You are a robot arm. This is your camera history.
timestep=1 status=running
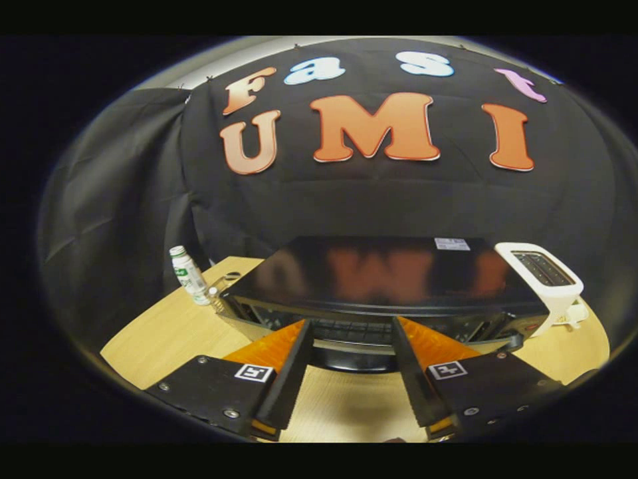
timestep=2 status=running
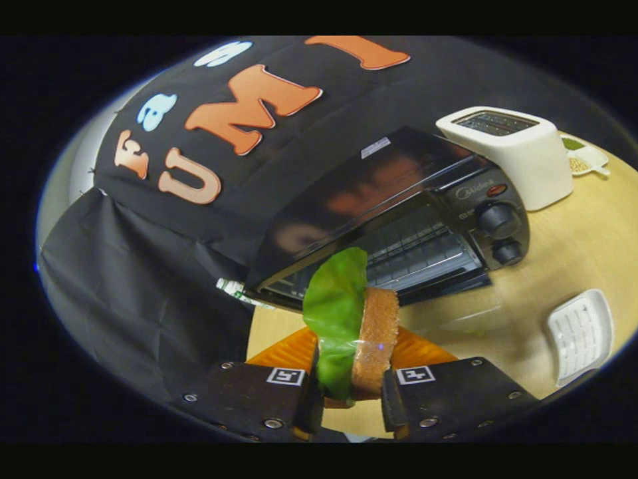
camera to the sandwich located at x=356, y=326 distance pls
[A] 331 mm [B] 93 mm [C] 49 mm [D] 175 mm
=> [B] 93 mm
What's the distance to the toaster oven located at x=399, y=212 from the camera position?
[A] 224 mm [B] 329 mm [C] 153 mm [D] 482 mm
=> [C] 153 mm
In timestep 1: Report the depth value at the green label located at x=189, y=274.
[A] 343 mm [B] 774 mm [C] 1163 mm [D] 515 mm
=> [D] 515 mm
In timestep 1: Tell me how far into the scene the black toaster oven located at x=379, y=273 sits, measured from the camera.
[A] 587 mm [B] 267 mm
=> [B] 267 mm
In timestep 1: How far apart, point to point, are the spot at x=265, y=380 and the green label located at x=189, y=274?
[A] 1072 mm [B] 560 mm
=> [B] 560 mm
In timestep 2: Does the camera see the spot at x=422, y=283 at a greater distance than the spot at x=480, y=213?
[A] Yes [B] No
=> [A] Yes
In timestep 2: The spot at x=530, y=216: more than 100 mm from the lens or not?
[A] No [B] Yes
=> [B] Yes
